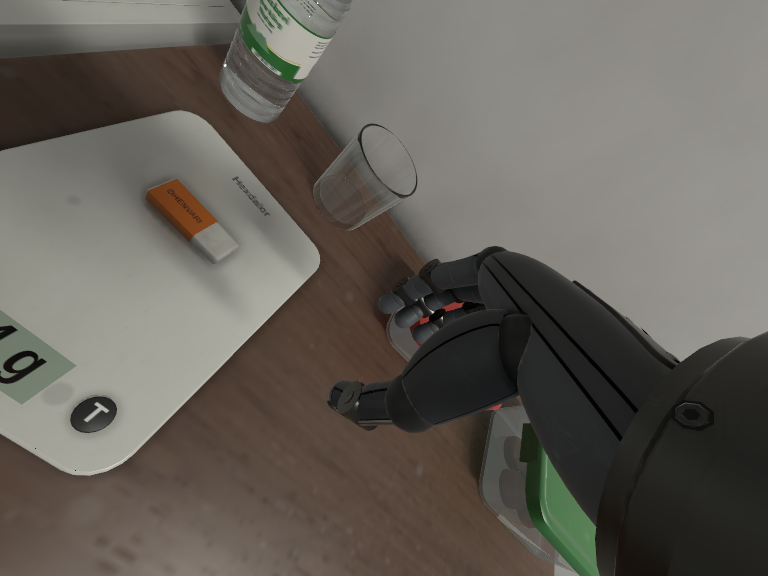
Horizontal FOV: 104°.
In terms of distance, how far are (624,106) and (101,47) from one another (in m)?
0.46

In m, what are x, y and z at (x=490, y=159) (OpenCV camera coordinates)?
(0.121, -0.146, 0.341)

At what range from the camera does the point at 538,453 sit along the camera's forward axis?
353 mm

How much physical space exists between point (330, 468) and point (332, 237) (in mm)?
228

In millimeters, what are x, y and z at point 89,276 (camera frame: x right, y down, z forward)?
(-172, -7, 175)

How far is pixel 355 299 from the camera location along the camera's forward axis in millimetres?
336

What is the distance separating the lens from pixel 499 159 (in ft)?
1.11

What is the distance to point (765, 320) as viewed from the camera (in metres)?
0.33

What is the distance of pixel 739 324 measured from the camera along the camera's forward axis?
13.36 inches

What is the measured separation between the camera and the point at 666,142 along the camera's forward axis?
0.894 feet

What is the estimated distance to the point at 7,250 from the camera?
157 millimetres

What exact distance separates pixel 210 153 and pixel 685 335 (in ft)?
1.84

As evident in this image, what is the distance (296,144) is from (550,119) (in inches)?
10.62

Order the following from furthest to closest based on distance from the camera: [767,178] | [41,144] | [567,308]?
[767,178], [41,144], [567,308]

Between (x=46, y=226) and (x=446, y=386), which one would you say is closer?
(x=446, y=386)

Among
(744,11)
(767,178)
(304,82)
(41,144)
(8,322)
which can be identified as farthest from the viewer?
(304,82)

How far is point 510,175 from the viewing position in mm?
343

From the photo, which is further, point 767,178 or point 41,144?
point 767,178

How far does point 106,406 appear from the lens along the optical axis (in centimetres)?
16.2

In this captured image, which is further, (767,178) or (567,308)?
(767,178)

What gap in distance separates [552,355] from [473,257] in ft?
0.21

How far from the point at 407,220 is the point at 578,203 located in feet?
0.69

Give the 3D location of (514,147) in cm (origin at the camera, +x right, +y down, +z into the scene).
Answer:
(14.1, -15.2, 32.4)
